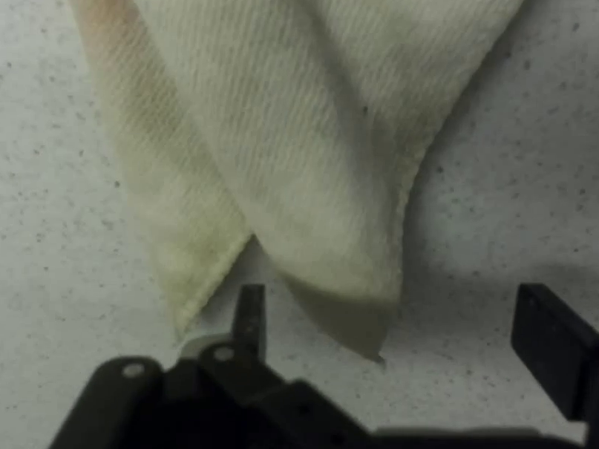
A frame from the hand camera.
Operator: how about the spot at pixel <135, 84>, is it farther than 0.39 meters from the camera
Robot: No.
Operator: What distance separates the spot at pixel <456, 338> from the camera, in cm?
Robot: 21 centimeters.
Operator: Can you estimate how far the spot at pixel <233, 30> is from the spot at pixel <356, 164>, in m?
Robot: 0.05 meters.
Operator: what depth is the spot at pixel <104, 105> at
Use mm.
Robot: 167 millimeters.
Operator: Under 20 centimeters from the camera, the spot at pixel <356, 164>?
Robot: Yes.
